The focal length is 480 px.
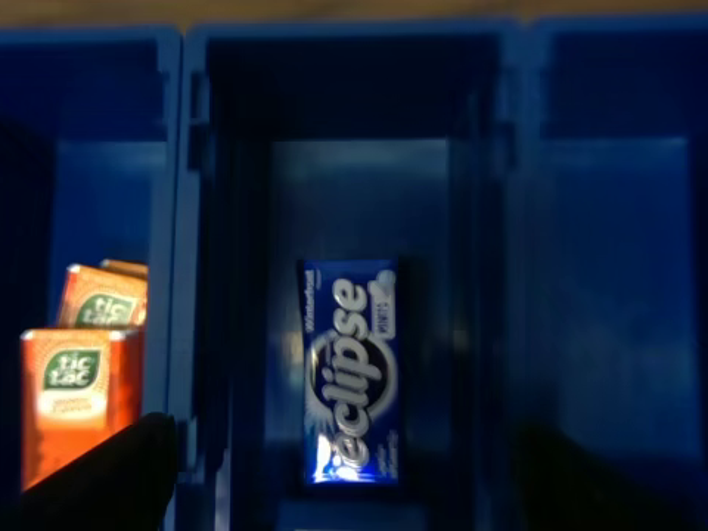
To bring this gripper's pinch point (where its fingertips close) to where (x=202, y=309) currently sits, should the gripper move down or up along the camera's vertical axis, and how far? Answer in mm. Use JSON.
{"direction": "up", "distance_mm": 19}

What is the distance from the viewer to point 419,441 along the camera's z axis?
199mm

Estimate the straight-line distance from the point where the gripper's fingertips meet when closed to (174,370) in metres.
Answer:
0.057

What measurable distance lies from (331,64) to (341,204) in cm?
6.9

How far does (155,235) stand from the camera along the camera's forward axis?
134 mm

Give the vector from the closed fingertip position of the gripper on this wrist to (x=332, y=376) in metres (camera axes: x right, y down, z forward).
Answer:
(-0.006, 0.005, 0.060)

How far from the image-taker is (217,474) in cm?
15.4

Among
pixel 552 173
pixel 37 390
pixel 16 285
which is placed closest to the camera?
pixel 37 390

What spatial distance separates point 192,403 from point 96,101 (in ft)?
0.393

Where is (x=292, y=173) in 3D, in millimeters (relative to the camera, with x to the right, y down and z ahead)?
(-27, -41, 213)

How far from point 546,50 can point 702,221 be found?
11.6 cm

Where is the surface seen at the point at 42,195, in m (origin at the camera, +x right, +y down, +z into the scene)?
(-0.132, -0.030, 0.202)

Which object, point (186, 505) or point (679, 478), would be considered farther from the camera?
point (679, 478)

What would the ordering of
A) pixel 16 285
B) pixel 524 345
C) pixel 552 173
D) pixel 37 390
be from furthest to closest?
pixel 552 173 > pixel 16 285 > pixel 37 390 > pixel 524 345

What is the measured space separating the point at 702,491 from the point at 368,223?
169 millimetres

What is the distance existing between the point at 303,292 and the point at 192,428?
57mm

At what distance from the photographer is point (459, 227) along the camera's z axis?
0.620 ft

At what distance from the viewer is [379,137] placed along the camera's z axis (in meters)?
0.211

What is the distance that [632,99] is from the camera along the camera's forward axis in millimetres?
175

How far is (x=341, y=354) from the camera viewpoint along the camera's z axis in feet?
0.526

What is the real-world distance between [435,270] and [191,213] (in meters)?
0.110

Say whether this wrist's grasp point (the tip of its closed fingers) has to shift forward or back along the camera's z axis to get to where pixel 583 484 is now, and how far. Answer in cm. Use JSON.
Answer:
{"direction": "back", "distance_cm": 3.0}

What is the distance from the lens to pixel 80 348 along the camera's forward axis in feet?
0.552

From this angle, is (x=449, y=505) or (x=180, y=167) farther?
(x=449, y=505)

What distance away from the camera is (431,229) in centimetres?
21.0

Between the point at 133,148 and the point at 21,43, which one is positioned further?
the point at 133,148

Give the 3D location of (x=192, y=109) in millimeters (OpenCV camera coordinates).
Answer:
(-47, -45, 140)
